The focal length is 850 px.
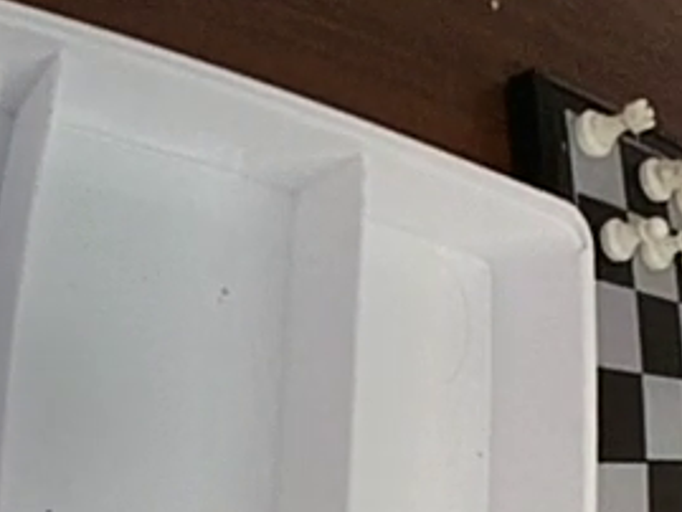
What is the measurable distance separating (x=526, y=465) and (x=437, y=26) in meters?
0.157

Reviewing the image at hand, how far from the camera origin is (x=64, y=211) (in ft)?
0.646

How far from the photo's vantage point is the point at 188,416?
0.203 metres

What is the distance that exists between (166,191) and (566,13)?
0.223 meters

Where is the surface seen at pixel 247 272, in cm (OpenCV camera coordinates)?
(-2.4, 0.4, 22.3)

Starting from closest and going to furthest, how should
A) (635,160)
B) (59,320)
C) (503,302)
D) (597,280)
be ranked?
(59,320), (503,302), (597,280), (635,160)

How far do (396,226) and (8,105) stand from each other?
0.386 feet

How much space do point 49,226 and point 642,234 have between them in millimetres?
204

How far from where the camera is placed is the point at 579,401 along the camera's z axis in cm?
23.8

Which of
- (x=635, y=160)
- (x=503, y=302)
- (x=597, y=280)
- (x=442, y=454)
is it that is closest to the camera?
(x=442, y=454)

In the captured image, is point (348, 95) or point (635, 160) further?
point (635, 160)

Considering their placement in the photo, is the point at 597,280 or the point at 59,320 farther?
the point at 597,280

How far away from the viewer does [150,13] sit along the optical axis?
23.0 cm

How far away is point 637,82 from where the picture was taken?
0.382 metres

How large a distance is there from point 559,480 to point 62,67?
0.569 ft

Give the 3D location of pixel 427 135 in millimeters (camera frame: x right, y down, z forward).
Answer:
(29, -40, 284)

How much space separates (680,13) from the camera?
435 mm

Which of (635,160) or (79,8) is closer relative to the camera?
(79,8)

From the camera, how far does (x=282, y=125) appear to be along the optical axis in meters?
0.208

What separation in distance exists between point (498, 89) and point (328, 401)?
0.520ft

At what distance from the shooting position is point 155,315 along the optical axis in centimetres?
20.5

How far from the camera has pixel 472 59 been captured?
30.9 cm

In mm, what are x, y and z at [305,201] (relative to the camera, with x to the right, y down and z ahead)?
(-9, -15, 231)
